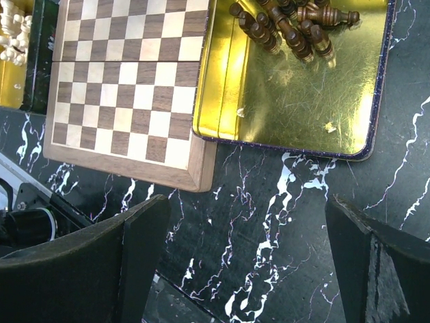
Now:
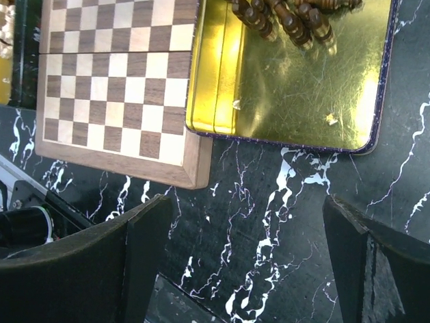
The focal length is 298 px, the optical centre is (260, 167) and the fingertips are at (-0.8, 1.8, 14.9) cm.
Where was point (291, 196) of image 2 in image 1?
[291, 199]
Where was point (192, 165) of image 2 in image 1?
[196, 169]
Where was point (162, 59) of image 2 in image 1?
[171, 69]
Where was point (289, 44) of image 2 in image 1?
[291, 57]
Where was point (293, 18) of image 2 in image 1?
[296, 33]
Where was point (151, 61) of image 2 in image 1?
[160, 70]
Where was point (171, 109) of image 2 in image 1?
[178, 116]
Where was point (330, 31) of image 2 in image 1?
[330, 46]
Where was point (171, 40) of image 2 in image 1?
[180, 50]
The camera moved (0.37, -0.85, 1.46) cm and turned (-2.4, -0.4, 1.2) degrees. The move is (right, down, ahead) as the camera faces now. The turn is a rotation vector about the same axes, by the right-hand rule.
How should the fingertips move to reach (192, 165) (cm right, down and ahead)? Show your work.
Match in image 1: (196, 169)
Lens distortion: small
Without the rotation = (196, 169) rotated by (2.4, 0.4, -1.2) degrees = (198, 158)
Parallax in y = 158 − 165 = -7 px, too small to triangulate
Depth by eye ≈ 31.5 cm
Right of the camera = (x − centre x) × depth ÷ focal length = (192 − 260) × 31.5 ÷ 298 = -7.2 cm
Down from the camera = (y − centre y) × depth ÷ focal length = (165 − 167) × 31.5 ÷ 298 = -0.2 cm
From the fingertips = (right, down, depth) − fingertips = (-7.2, -0.2, 31.5) − (-0.8, 1.8, 14.9) = (-6.4, -2.0, 16.6) cm
Between the fingers? no
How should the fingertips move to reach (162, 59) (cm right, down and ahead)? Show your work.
Match in image 1: (171, 69)
Lens distortion: small
Without the rotation = (171, 69) rotated by (2.4, 0.4, -1.2) degrees = (170, 57)
Parallax in x = 170 − 162 = 8 px, too small to triangulate
Depth by eye ≈ 32.6 cm
Right of the camera ≈ -10.9 cm
Down from the camera ≈ -11.9 cm
From the fingertips = (right, down, depth) − fingertips = (-10.9, -11.9, 32.6) − (-0.8, 1.8, 14.9) = (-10.1, -13.7, 17.7) cm
Between the fingers? no
